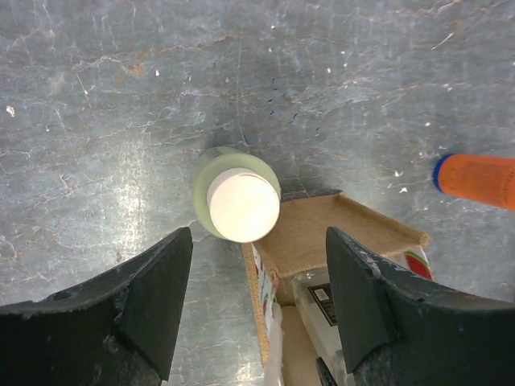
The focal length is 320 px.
gripper has to go left to reach the pale-green cylindrical bottle?
Answer:
yes
How far is the blue cap displaced sideways from the gripper fingers?
Answer:
To line the gripper up with the blue cap, it needs to move 24.3 cm right.
fingertips to the blue cap, forward component along the approach axis only?
Answer:
The gripper's remaining advance to be level with the blue cap is 21.4 cm.
Along the approach axis only, how far from the fingertips to the pale-green cylindrical bottle?
Answer:
For the fingertips to be even with the pale-green cylindrical bottle, the arm must advance 5.2 cm.
